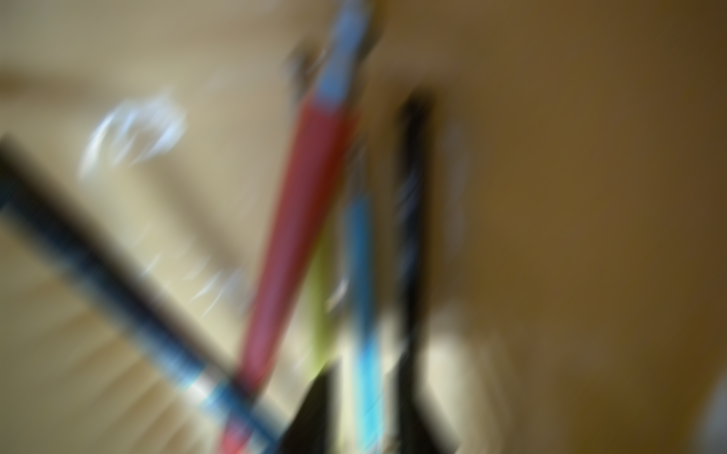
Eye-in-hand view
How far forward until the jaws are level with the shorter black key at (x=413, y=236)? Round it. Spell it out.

one centimetre

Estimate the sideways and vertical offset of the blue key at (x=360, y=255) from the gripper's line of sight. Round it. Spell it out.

zero centimetres left, four centimetres up

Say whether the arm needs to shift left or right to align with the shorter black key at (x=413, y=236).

right

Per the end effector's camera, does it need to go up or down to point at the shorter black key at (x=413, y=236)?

up

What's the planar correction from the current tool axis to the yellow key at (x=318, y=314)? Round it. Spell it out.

two centimetres left, two centimetres up

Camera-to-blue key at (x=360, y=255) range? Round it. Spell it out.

eight centimetres

